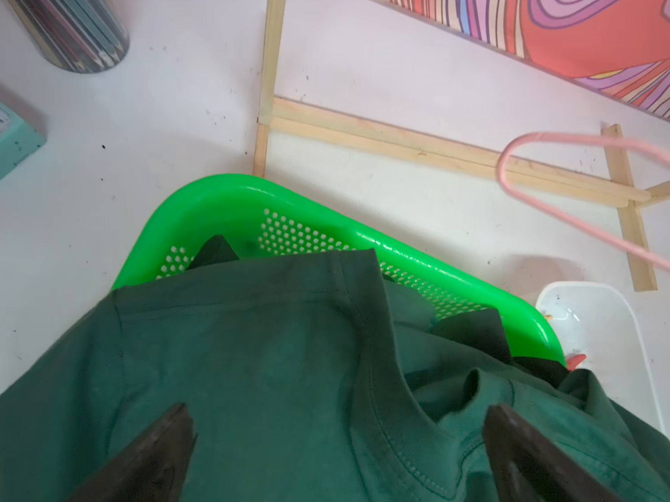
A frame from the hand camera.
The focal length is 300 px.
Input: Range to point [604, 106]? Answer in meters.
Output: 0.566 meters
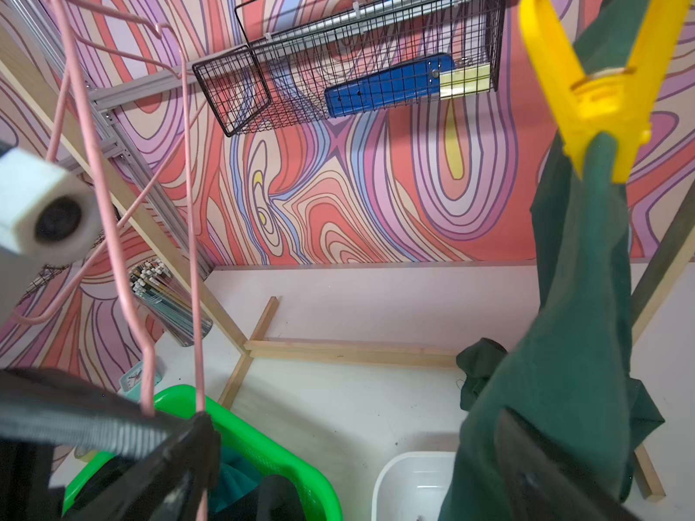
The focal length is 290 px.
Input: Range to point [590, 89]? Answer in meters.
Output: 0.067 meters
